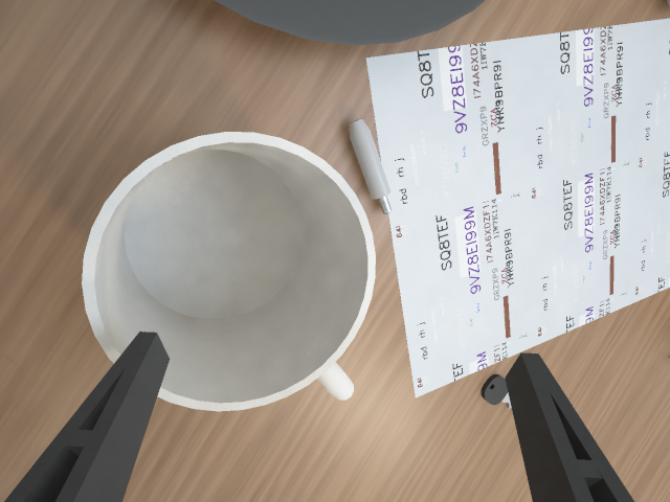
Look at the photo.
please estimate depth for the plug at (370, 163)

Approximately 21 centimetres

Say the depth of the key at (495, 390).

Approximately 29 centimetres

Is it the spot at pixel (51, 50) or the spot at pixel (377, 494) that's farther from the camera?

The spot at pixel (377, 494)

